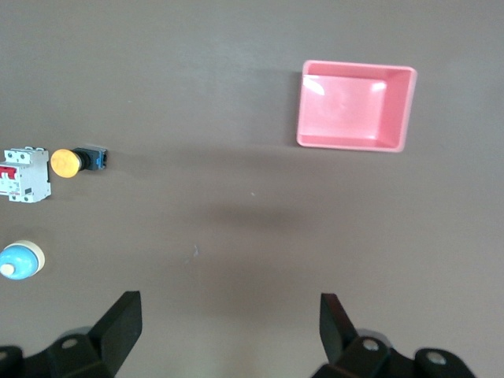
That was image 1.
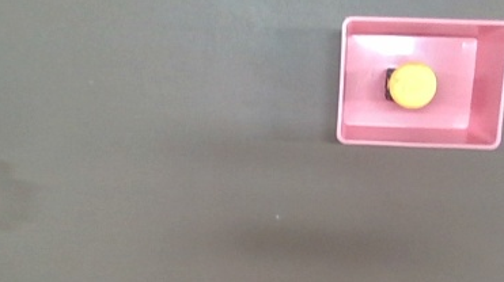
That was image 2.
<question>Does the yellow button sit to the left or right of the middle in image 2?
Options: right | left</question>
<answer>right</answer>
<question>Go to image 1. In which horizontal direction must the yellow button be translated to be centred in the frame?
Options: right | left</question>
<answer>right</answer>
